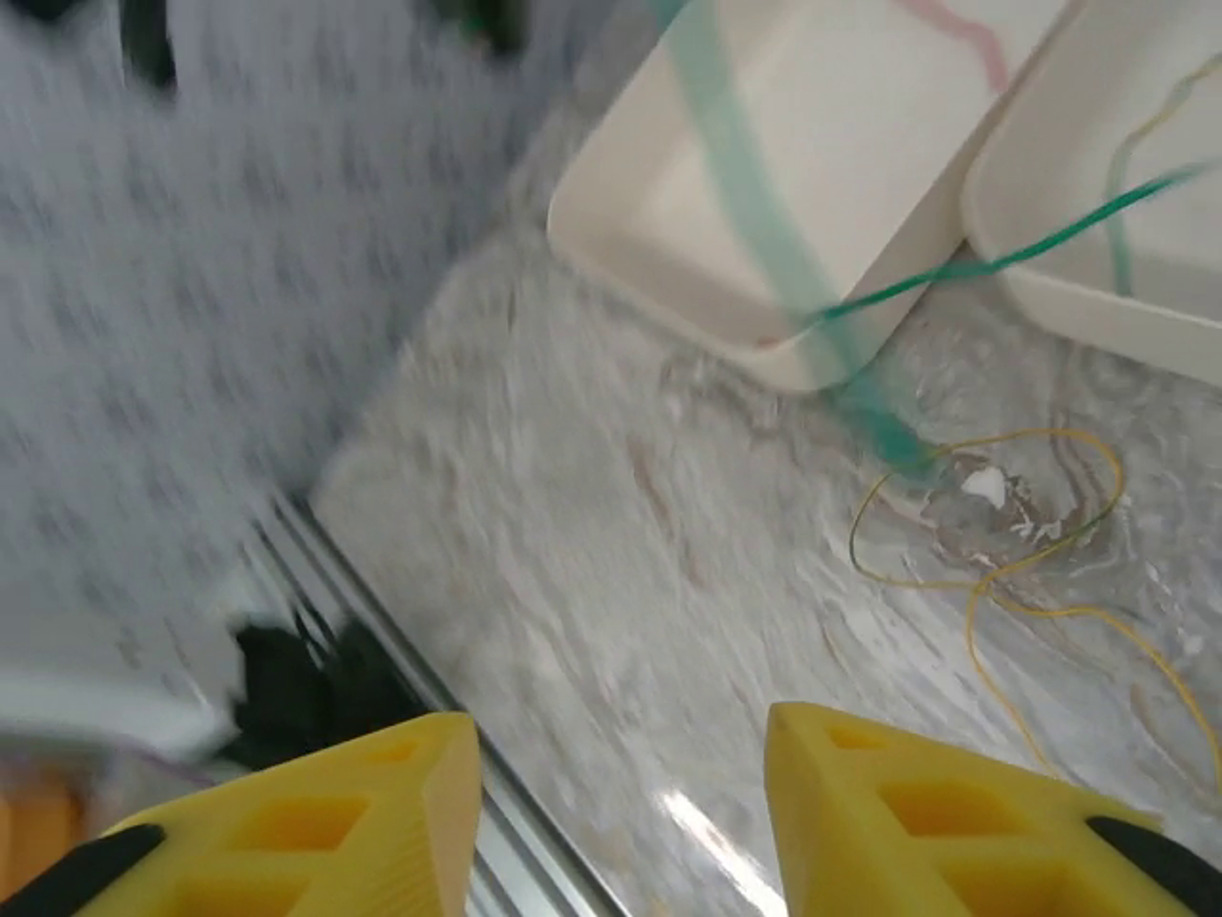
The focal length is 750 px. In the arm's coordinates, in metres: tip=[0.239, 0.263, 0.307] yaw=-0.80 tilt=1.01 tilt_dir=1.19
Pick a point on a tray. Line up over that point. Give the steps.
Tray: at (1104, 77)
Spot straight below the gripper: (1002, 783)
Offset right in the picture ≈ 0.123 m
Offset up in the picture ≈ 0.318 m
Picture right, in the arm's axes = (cos(yaw), sin(yaw)) = (cos(-0.80), sin(-0.80)) = (0.697, -0.717)
Picture up, in the arm's axes = (-sin(yaw), cos(yaw)) = (0.717, 0.697)
Move = offset right × picture right + offset up × picture up = 0.123 × (0.697, -0.717) + 0.318 × (0.717, 0.697) = (0.314, 0.133) m
Goal = tip + move = (0.239, 0.263) + (0.314, 0.133) = (0.553, 0.396) m
Distance to move = √(0.314² + 0.133²) = 0.341 m
Already lined up (within 0.02 m)? 0.341 ≥ 0.02, so no
